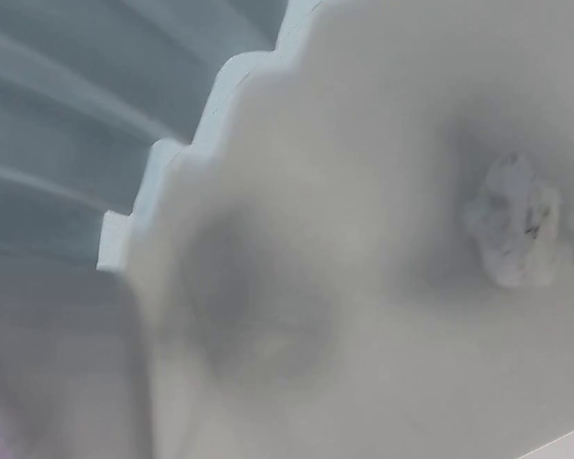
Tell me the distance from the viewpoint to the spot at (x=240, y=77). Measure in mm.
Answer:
around 642mm
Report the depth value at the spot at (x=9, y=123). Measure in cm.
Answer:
around 47.3cm
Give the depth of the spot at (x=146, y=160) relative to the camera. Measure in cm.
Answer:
around 69.4cm
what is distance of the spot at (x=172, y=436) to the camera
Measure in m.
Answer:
around 0.480m
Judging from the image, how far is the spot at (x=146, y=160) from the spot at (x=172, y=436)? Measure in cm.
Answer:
around 51.9cm
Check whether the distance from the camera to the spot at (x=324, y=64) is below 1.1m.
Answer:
yep
